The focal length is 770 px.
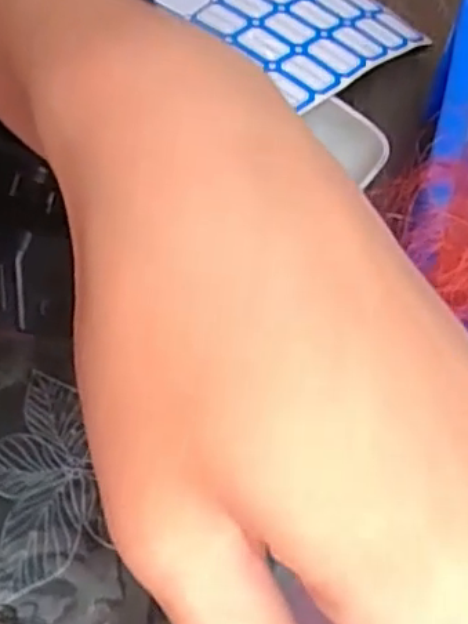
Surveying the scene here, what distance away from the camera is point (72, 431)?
1.004 ft

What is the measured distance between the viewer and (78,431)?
30.6cm

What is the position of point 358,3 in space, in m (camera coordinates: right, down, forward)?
(0.067, -0.166, 0.405)

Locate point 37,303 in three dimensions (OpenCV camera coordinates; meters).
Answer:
(-0.053, -0.003, 0.208)

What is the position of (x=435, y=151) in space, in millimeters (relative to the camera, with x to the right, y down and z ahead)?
(71, -57, 270)

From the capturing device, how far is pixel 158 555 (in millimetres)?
122

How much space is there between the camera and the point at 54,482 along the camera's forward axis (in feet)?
0.973

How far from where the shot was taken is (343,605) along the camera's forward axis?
10.6 cm

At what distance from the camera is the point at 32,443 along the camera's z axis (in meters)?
0.302

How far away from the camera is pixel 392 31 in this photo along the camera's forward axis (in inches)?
15.45

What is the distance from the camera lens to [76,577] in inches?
11.10

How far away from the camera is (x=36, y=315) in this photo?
0.209 m
